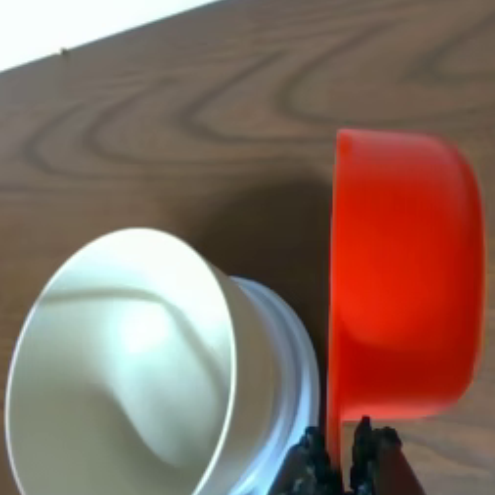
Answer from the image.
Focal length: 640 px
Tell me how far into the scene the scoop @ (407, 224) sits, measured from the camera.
9.9 cm
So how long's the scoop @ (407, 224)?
4.8 cm
